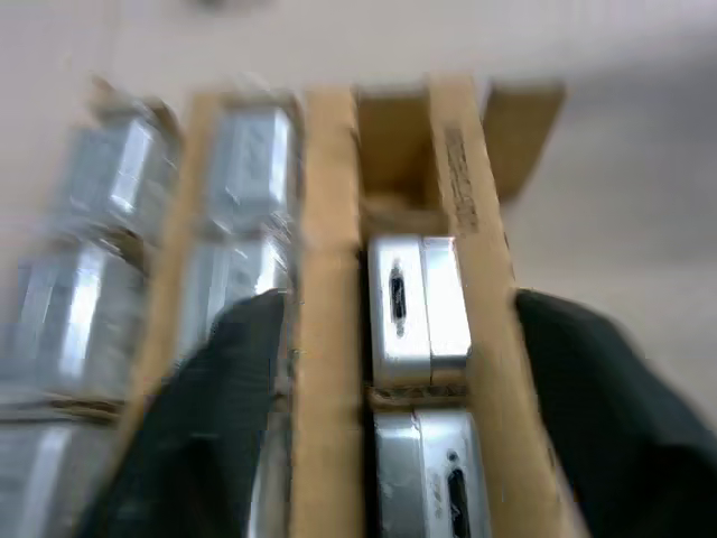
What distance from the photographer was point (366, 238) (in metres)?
0.128

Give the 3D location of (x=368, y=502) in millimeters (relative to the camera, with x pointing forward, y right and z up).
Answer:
(96, 2, -51)

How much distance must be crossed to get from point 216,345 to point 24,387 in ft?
0.198

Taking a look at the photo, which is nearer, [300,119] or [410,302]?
[410,302]

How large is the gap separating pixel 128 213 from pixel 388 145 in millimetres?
89

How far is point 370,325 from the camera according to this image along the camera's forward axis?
11.4 cm

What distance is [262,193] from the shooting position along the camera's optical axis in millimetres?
126

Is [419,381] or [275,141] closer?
[419,381]

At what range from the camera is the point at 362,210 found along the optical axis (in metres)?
0.139

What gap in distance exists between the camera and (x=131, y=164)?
0.447ft

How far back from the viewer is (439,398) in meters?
0.102

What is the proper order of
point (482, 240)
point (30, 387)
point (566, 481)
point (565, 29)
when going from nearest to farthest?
point (566, 481) < point (30, 387) < point (482, 240) < point (565, 29)

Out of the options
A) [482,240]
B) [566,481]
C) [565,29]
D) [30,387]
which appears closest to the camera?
[566,481]

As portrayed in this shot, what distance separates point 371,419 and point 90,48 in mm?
244

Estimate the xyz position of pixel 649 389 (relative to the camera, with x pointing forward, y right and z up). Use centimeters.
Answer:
(6.5, 4.4, -1.8)

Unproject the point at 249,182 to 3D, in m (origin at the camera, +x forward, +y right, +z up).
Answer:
(0.129, -0.032, 0.026)

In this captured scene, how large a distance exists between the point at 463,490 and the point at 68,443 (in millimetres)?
88

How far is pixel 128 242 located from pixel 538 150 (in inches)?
5.49

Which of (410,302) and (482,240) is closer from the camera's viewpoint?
(410,302)

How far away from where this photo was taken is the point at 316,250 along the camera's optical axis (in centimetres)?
12.7

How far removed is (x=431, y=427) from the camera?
9.2 centimetres

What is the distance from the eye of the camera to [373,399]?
99mm

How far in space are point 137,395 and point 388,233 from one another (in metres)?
0.078
